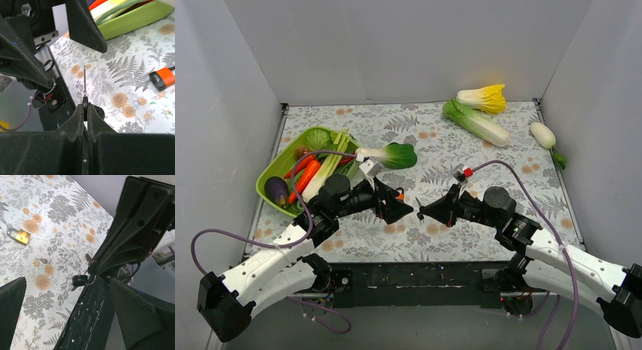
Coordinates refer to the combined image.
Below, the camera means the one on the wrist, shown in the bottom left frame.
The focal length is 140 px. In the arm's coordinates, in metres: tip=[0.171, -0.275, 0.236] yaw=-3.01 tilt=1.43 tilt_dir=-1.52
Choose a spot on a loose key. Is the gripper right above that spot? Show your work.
Loose key: pixel (42, 260)
Going straight down, the gripper lands at: (18, 314)
Offset right in the picture ≈ 0.037 m
Offset up in the picture ≈ 0.144 m
Picture right, in the arm's axes = (cos(yaw), sin(yaw)) = (cos(-3.01), sin(-3.01)) = (-0.991, -0.131)
Picture up, in the arm's axes = (-sin(yaw), cos(yaw)) = (0.131, -0.991)
Move = offset right × picture right + offset up × picture up = 0.037 × (-0.991, -0.131) + 0.144 × (0.131, -0.991) = (-0.018, -0.148) m
New position = tip + move = (0.171, -0.275) + (-0.018, -0.148) = (0.153, -0.423) m
Distance to move = √((-0.018)² + (-0.148)²) = 0.149 m
Lined up (within 0.02 m)? 0.149 ≥ 0.02, so no
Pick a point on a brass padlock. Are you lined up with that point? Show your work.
Brass padlock: pixel (19, 235)
Going straight down, the gripper lands at: (18, 314)
Offset right in the picture ≈ -0.038 m
Offset up in the picture ≈ 0.194 m
Picture right, in the arm's axes = (cos(yaw), sin(yaw)) = (cos(-3.01), sin(-3.01)) = (-0.991, -0.131)
Picture up, in the arm's axes = (-sin(yaw), cos(yaw)) = (0.131, -0.991)
Move = offset right × picture right + offset up × picture up = -0.038 × (-0.991, -0.131) + 0.194 × (0.131, -0.991) = (0.063, -0.187) m
New position = tip + move = (0.171, -0.275) + (0.063, -0.187) = (0.234, -0.462) m
Distance to move = √(0.063² + (-0.187)²) = 0.197 m
Lined up (within 0.02 m)? 0.197 ≥ 0.02, so no
